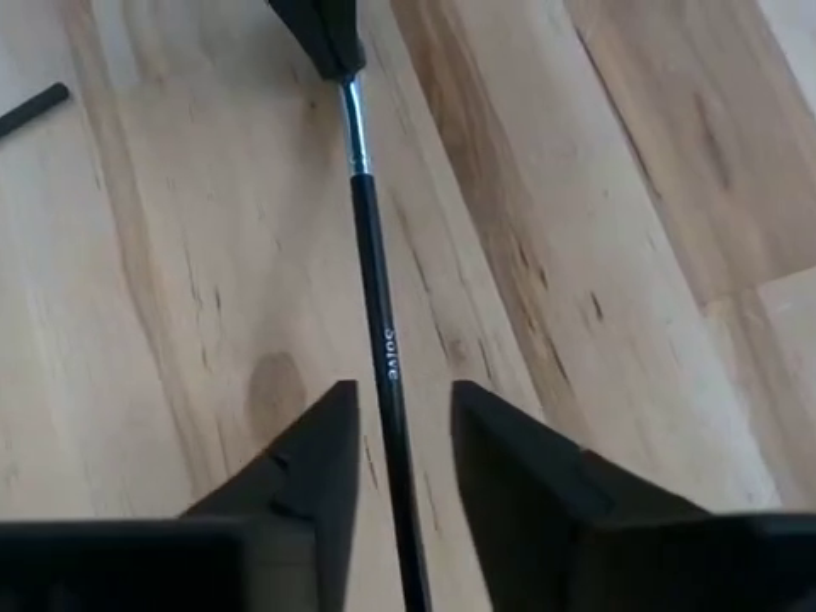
**Question:** Find: distance between gripper tips and the silver ferrule.
a. 0.06 m
b. 0.09 m
**Answer:** b

